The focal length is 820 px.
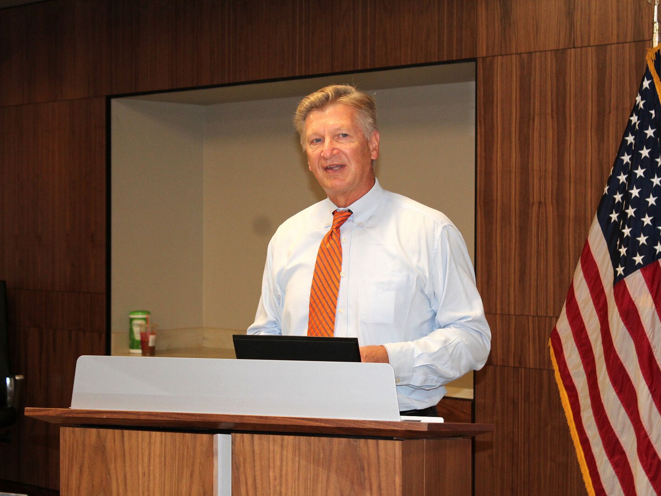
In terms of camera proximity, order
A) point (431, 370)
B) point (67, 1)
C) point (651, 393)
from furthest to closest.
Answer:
point (67, 1) > point (651, 393) > point (431, 370)

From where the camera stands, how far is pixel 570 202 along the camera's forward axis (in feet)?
10.9

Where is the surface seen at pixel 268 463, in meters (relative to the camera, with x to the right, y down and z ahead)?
(-0.11, 0.39, 1.48)

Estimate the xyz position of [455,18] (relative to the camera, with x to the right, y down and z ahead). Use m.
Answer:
(0.54, -1.00, 3.58)

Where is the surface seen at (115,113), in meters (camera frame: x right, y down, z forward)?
(-1.22, -0.77, 4.70)

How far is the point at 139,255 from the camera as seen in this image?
488 centimetres

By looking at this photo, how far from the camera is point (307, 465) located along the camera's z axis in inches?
57.4

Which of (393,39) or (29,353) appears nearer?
(393,39)

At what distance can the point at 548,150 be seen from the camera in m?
3.36

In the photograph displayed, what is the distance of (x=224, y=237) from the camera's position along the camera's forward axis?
5.26 meters

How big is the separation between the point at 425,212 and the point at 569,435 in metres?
1.54

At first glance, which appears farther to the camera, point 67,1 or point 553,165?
point 67,1

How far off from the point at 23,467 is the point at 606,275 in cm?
372

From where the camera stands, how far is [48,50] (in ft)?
16.0

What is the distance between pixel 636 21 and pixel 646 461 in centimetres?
163

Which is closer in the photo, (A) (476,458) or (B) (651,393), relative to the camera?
(B) (651,393)

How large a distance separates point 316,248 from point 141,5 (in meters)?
2.74

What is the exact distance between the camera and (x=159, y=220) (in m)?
5.04

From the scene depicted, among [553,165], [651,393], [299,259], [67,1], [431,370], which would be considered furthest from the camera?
[67,1]

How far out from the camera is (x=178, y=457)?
1522mm

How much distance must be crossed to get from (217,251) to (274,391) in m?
3.91

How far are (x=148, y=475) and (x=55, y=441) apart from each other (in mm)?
3561

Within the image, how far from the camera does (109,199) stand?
4.67 meters
